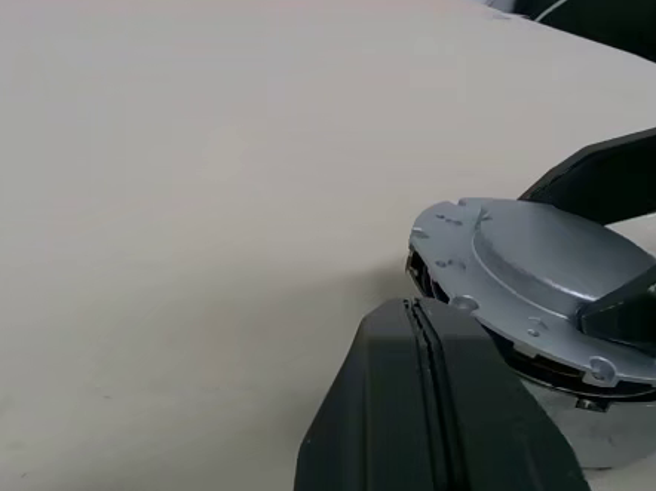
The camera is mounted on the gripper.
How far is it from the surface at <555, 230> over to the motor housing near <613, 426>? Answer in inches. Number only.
2.4

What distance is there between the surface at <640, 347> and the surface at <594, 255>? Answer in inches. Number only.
1.4

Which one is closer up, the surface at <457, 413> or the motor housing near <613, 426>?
surface at <457, 413>

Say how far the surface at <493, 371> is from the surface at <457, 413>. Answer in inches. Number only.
0.3

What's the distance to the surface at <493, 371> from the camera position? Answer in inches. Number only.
2.7

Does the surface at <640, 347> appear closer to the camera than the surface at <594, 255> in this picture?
Yes.

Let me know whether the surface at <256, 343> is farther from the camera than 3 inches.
Yes.

